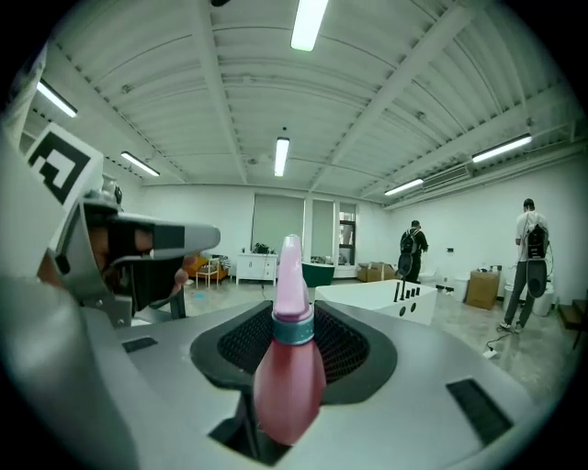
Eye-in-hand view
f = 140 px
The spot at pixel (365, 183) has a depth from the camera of 3.63 m.
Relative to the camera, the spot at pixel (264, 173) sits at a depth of 3.50 m.
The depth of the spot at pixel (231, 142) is 1.98 m.
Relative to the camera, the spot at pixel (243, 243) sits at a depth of 3.91 m.
